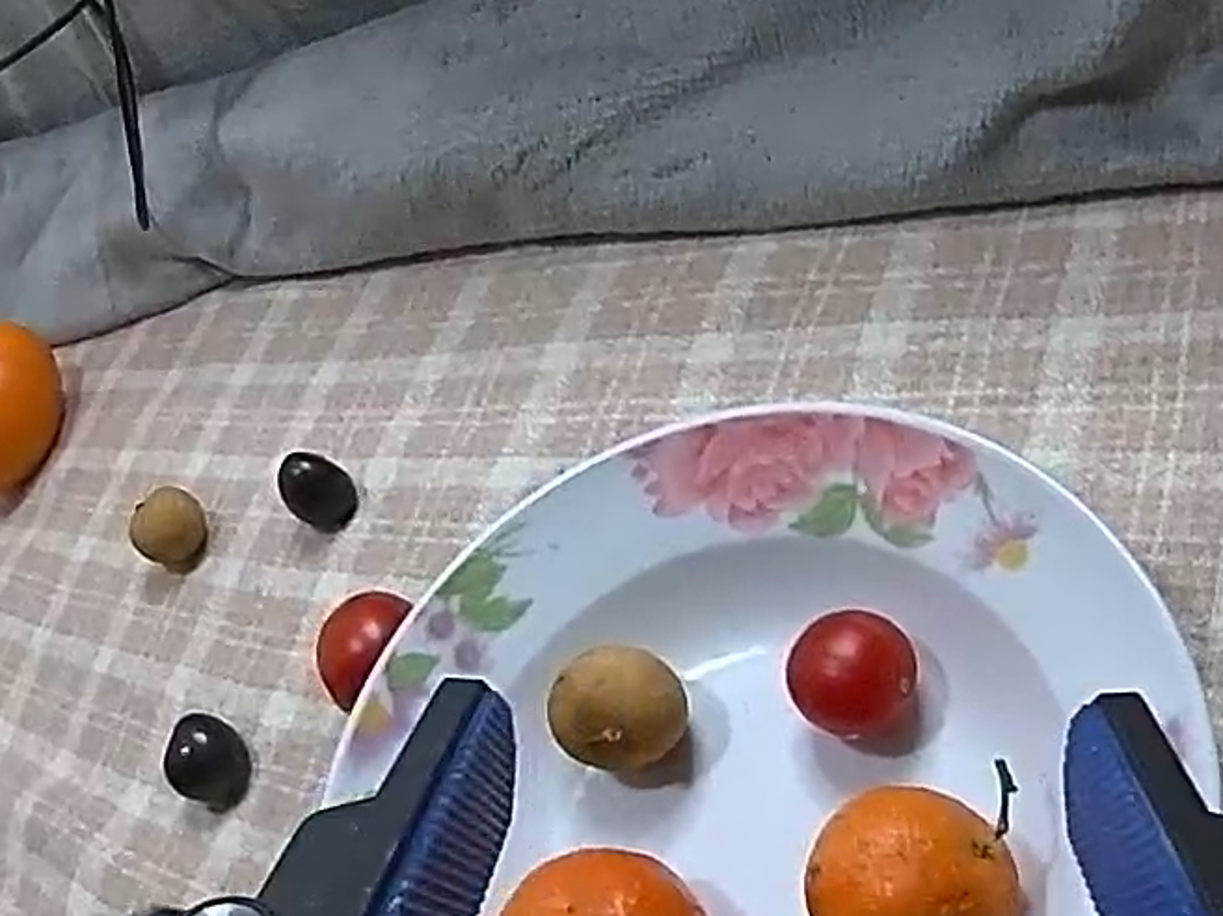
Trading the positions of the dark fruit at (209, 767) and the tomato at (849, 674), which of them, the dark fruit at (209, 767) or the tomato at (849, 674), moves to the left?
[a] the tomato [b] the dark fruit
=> a
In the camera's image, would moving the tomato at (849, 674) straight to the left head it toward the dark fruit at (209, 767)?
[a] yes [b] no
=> a
